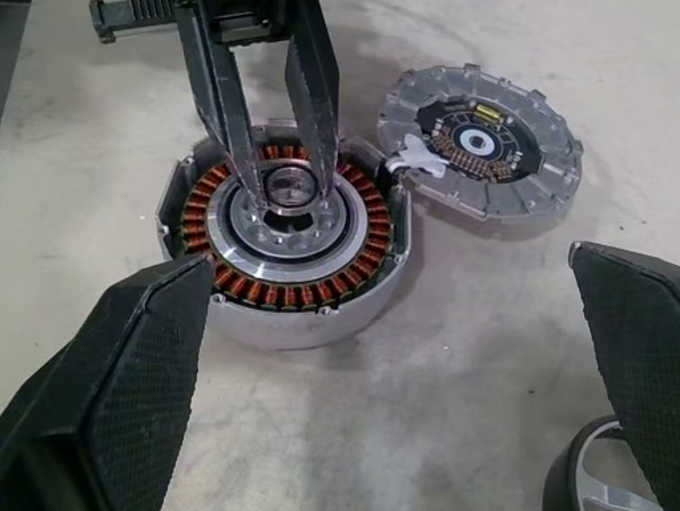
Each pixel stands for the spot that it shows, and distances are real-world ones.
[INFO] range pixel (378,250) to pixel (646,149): 190 mm
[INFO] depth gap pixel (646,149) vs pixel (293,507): 123 mm
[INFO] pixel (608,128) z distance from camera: 294 mm
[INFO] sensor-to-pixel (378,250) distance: 195 mm
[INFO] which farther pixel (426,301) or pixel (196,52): pixel (426,301)
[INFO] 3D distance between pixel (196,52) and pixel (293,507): 146 mm
